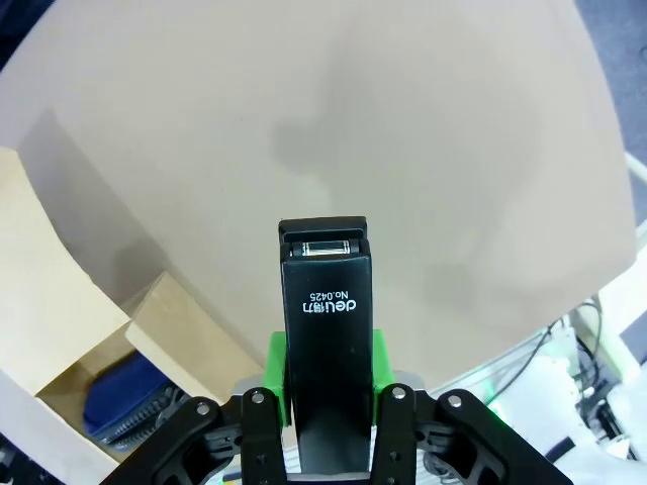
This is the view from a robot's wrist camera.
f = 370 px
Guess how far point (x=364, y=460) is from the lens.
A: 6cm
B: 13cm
B
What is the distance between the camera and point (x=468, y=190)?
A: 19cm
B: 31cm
B
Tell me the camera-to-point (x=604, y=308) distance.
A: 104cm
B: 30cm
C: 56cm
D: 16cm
C
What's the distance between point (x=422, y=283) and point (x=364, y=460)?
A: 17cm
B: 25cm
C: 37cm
B
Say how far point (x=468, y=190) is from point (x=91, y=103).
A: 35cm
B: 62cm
A
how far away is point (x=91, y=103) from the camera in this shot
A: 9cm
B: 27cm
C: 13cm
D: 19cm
B
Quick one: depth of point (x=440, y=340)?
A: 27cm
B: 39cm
B
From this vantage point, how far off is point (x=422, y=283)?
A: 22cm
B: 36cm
B
